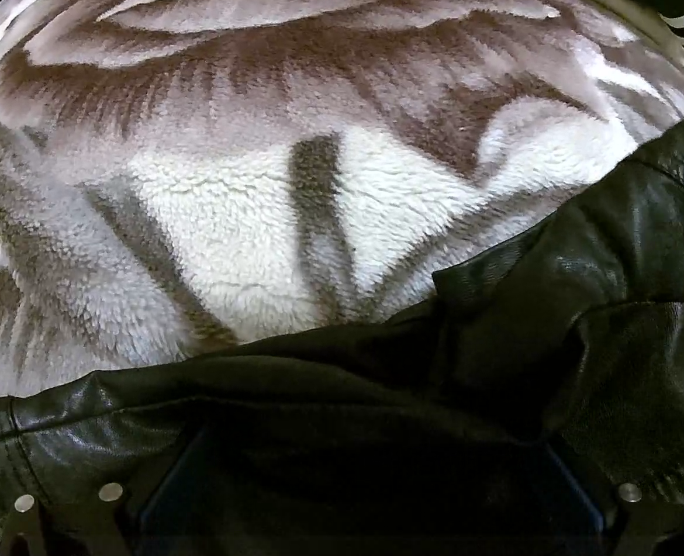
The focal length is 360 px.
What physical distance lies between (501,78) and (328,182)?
0.107m

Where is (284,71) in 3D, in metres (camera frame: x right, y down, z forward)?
(-0.026, -0.093, 0.141)

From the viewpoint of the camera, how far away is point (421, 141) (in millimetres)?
134

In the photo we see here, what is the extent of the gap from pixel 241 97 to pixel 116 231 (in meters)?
0.075

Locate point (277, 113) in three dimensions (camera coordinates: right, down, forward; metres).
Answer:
(-0.027, -0.068, 0.135)

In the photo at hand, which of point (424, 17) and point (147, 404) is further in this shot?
point (424, 17)

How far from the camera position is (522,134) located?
5.55 inches

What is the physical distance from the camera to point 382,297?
0.123m

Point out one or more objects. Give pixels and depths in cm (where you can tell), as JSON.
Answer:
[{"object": "big black leather jacket", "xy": [628, 288]}, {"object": "fluffy rose blanket", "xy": [260, 107], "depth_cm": 13.6}]

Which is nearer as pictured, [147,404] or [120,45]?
[147,404]

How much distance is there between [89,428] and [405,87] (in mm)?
182

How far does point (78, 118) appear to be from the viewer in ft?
0.443

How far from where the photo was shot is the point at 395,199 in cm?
12.8

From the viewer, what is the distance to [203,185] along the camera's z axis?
0.415 ft

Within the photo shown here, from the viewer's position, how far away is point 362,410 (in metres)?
0.098

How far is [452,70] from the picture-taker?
0.144 meters

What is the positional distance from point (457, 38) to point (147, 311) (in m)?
0.190
